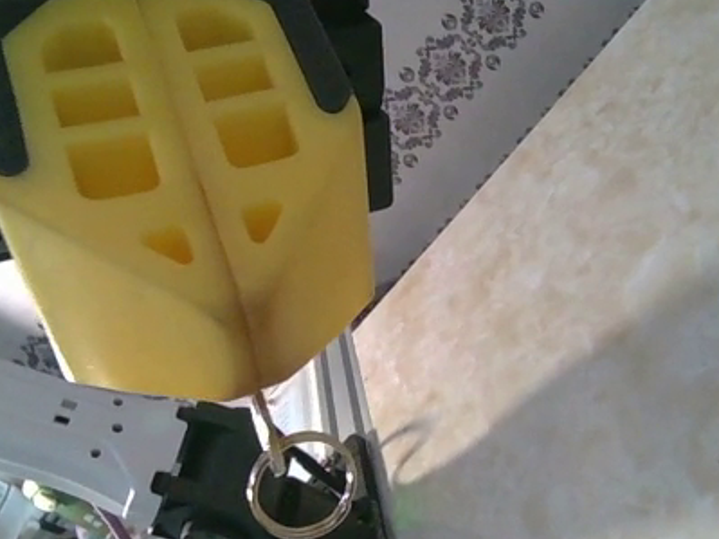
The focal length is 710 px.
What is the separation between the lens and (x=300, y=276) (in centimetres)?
9.0

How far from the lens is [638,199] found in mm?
451

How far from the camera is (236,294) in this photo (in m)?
0.09

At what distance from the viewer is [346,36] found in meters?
0.16

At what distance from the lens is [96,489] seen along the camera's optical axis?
0.39 m

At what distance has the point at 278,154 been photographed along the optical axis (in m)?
0.10

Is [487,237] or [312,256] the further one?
[487,237]

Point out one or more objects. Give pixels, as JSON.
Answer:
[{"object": "small split key ring", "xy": [300, 482]}]

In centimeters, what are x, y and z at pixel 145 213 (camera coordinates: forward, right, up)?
(9.0, -2.6, 0.7)

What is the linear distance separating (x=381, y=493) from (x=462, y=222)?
25.3 cm

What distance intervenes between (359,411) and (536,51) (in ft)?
1.22

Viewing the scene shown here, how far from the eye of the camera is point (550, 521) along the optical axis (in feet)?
1.18

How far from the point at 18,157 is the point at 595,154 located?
1.594ft

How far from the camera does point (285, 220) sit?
91 mm

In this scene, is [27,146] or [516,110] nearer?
[27,146]

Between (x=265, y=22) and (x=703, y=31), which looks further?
(x=703, y=31)

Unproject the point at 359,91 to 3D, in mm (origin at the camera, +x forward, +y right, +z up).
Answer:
(163, 0, 40)

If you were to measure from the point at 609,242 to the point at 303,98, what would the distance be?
387 millimetres
